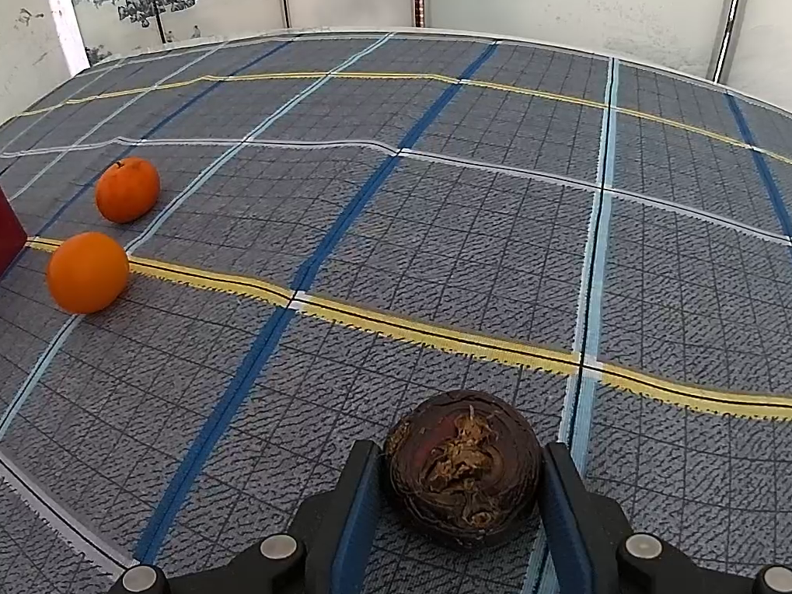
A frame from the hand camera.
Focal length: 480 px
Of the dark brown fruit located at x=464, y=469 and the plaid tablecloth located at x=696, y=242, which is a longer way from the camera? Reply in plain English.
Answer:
Of the dark brown fruit located at x=464, y=469 and the plaid tablecloth located at x=696, y=242, the one sitting further away is the plaid tablecloth.
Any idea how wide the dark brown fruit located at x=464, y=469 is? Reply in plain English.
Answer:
The span of the dark brown fruit located at x=464, y=469 from edge to edge is 1.4 inches.
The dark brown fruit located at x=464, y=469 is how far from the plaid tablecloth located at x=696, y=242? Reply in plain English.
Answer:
The dark brown fruit located at x=464, y=469 lies at a distance from the plaid tablecloth located at x=696, y=242 of about 6.1 inches.
